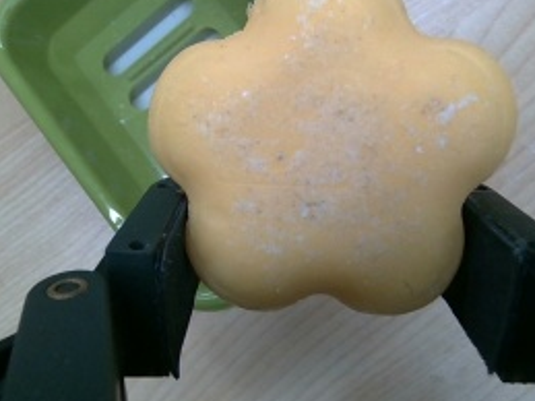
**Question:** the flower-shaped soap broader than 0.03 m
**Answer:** yes

